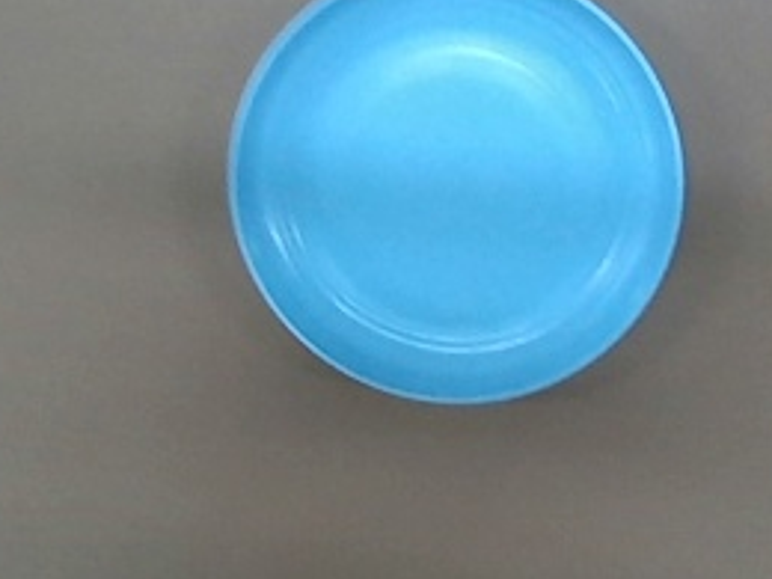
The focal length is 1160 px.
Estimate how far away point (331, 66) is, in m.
0.51
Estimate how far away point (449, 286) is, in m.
0.53
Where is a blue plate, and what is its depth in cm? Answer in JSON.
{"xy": [452, 182], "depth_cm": 51.8}
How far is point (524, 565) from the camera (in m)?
0.57
